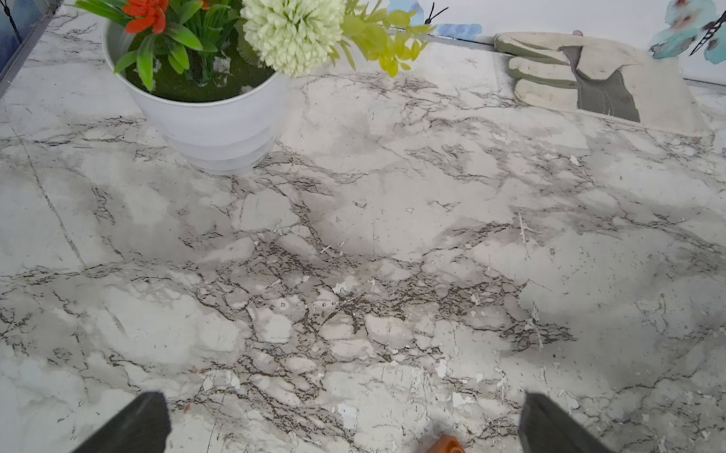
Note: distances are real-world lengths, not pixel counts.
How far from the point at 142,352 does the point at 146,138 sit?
0.183m

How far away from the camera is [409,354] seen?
11.76 inches

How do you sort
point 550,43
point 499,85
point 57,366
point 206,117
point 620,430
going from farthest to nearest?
point 550,43, point 499,85, point 620,430, point 57,366, point 206,117

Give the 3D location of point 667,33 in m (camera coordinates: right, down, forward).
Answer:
(0.380, -0.229, 0.468)

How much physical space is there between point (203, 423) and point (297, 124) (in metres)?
0.258

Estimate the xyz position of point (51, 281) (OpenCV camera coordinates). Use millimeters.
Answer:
(-244, 40, 266)

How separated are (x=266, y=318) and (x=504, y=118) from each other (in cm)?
32.4

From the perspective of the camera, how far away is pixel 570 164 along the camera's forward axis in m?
0.403

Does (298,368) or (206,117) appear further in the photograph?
(298,368)

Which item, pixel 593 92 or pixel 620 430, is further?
pixel 593 92

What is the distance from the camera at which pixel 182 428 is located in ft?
0.824

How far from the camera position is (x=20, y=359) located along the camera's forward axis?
0.245m

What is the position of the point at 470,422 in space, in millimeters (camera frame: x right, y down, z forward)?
(80, 138, 289)

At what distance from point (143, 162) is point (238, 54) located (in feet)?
0.455

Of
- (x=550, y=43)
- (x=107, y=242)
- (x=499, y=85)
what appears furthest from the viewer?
(x=550, y=43)

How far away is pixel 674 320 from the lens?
0.353 m

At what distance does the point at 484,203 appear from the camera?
0.366m

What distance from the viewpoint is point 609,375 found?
32.3 cm

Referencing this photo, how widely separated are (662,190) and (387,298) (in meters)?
0.330

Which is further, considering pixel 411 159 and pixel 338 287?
pixel 411 159

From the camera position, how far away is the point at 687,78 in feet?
1.698

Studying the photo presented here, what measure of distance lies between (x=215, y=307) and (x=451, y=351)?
19.3cm

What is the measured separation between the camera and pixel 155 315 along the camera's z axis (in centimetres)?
27.2
